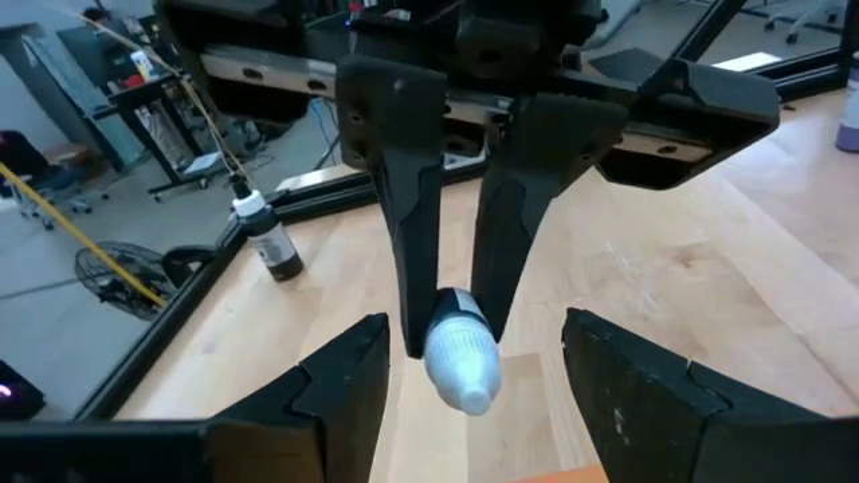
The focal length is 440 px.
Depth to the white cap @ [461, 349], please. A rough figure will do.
roughly 4 inches
